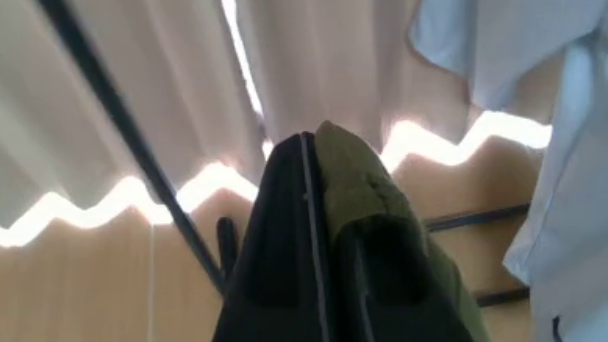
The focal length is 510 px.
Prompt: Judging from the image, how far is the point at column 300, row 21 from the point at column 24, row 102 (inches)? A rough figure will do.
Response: 19 in

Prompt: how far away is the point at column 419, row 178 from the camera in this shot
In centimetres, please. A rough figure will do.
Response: 106 cm

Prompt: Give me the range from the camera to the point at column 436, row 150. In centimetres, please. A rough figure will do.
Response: 108 cm

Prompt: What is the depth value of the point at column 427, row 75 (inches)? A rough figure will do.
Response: 36 in

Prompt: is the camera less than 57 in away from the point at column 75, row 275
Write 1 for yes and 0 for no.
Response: 1

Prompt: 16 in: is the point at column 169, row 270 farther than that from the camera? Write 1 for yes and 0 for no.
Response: 1

